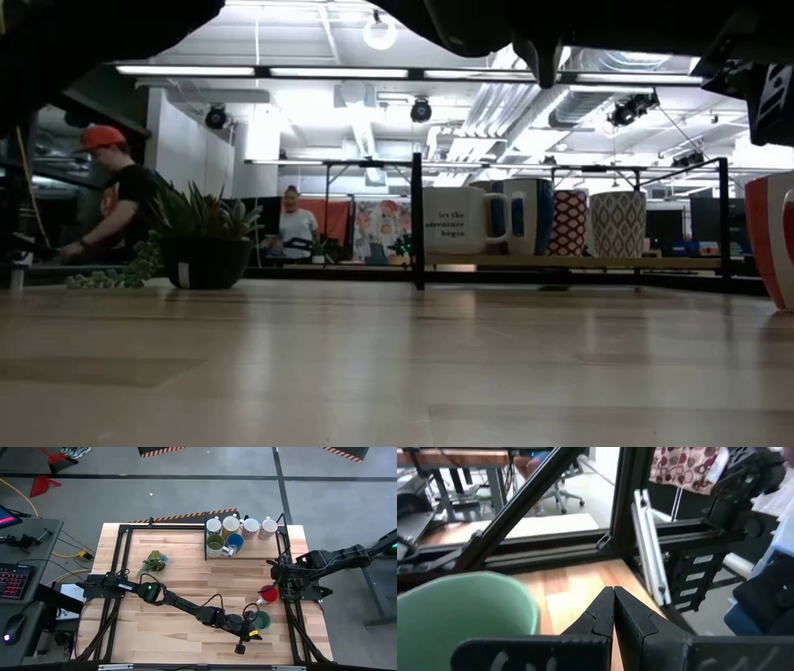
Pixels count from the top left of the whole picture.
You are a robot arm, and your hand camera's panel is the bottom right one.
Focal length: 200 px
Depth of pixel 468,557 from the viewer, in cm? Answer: Roughly 24.4 centimetres.
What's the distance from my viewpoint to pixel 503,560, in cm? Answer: 27.6 centimetres, roughly.
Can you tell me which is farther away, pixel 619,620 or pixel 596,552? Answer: Probably pixel 596,552.
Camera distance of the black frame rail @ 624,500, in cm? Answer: Maybe 27.5 centimetres.
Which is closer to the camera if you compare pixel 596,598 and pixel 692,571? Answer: It looks like pixel 596,598 is nearer.
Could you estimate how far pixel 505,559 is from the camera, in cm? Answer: 27.9 centimetres, roughly.
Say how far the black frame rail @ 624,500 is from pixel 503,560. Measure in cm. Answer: 18.6 centimetres
